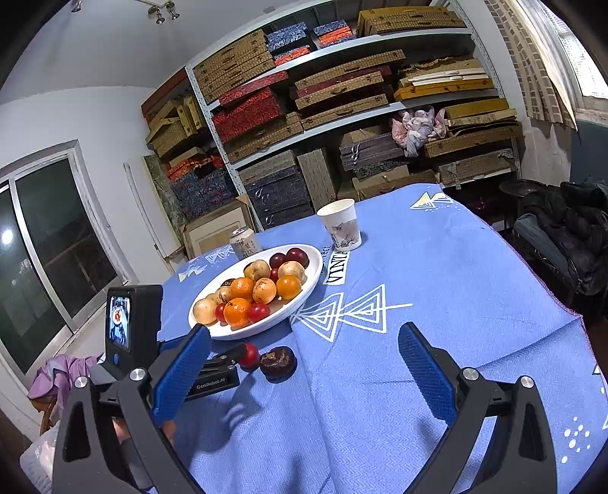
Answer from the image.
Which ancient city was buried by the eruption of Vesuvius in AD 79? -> Pompeii was buried by the eruption of Vesuvius in AD 79.
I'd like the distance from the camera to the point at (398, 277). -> approx. 305 millimeters
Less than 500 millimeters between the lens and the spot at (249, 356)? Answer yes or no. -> yes
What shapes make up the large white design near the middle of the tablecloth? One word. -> Triangles
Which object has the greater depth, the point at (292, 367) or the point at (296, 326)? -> the point at (296, 326)
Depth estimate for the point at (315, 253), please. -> approx. 402 millimeters
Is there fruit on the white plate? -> Yes, there is.
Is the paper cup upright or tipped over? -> The paper cup is standing upright.
